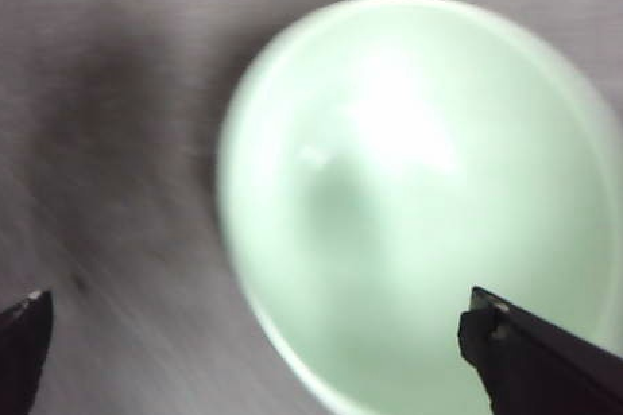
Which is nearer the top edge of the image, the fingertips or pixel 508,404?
The fingertips are nearer the top of the image than pixel 508,404.
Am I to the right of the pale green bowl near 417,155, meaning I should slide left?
Nope.
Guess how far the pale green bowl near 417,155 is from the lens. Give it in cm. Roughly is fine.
Estimated at 24 centimeters.
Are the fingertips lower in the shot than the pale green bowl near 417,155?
Yep.
